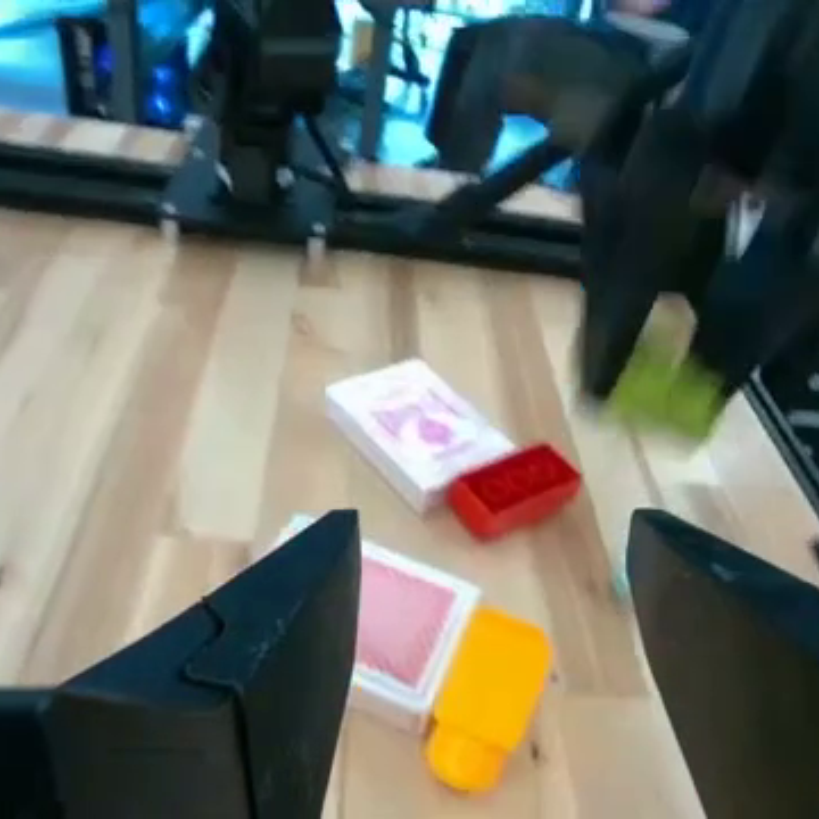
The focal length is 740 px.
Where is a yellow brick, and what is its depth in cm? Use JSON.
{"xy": [492, 669], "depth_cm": 26.8}
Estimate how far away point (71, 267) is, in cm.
49.1
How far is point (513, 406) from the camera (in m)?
0.46
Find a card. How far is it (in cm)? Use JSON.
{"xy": [417, 428], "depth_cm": 39.7}
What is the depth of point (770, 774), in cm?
7.1
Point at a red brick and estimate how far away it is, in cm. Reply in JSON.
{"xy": [515, 487], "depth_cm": 37.2}
